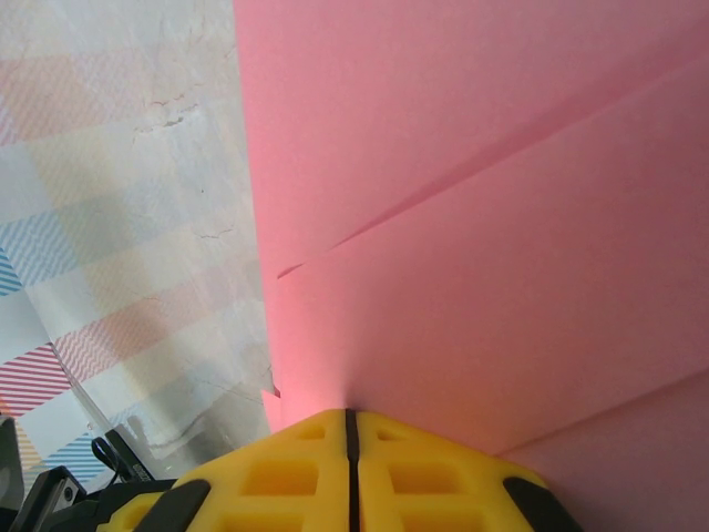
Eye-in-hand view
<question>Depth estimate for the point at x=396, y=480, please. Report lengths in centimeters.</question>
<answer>6.8</answer>
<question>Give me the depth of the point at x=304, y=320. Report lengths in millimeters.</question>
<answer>88</answer>
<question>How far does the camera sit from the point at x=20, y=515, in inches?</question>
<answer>6.8</answer>
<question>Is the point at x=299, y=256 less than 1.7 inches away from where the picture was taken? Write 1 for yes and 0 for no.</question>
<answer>0</answer>
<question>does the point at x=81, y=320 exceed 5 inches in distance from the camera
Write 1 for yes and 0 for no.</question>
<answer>1</answer>
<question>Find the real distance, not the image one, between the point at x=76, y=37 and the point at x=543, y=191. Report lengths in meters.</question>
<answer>0.123</answer>
